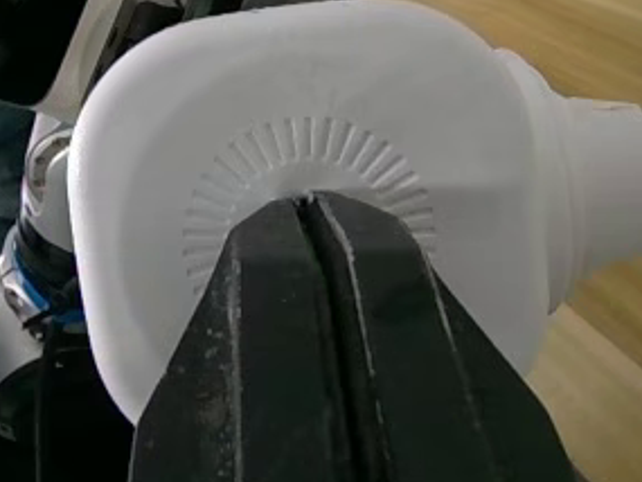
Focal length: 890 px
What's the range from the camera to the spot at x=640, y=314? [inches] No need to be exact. approximately 16in
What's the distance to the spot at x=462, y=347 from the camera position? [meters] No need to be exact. approximately 0.07m
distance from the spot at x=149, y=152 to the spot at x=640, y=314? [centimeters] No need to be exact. approximately 34cm
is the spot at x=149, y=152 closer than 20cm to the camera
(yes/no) yes
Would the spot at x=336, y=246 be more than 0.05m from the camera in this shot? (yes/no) yes
